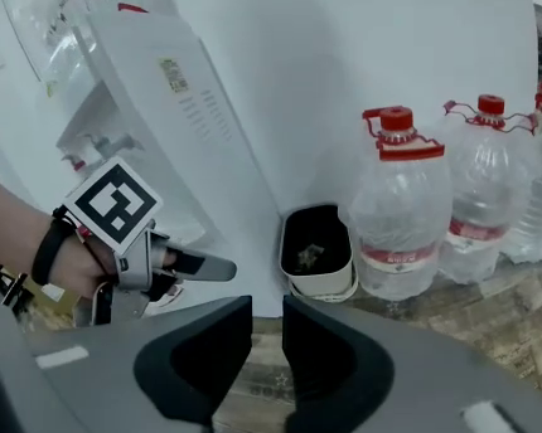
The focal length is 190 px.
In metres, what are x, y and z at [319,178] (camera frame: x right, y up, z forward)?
(0.147, 0.115, 0.555)

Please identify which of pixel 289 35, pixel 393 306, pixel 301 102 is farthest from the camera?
pixel 393 306

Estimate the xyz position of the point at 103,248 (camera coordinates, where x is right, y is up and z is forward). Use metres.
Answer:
(-0.142, -0.030, 0.131)

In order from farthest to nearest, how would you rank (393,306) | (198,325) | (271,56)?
(393,306) → (271,56) → (198,325)

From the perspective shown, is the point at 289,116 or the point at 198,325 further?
the point at 289,116

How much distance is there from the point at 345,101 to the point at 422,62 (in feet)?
0.73

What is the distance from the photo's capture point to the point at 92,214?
4.60 inches

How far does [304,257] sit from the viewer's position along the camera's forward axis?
55.0cm

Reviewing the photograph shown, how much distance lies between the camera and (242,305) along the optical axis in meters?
0.10

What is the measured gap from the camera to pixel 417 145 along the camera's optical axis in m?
0.25

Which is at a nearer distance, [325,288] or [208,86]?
[208,86]

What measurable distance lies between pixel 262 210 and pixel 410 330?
1.554 ft

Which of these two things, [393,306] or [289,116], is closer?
[289,116]

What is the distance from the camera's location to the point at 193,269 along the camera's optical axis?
191mm

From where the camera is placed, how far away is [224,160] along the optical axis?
0.38 metres

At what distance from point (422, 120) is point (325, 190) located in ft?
1.12

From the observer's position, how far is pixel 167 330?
0.212ft

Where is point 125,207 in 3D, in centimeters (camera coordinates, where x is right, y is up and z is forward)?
(-12.2, 0.6, 13.7)

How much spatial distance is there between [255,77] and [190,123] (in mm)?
224

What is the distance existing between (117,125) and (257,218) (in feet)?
1.17

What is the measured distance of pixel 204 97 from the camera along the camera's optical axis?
1.099 feet

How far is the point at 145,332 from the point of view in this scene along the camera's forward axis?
6.1cm

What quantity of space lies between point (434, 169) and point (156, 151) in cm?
43.4
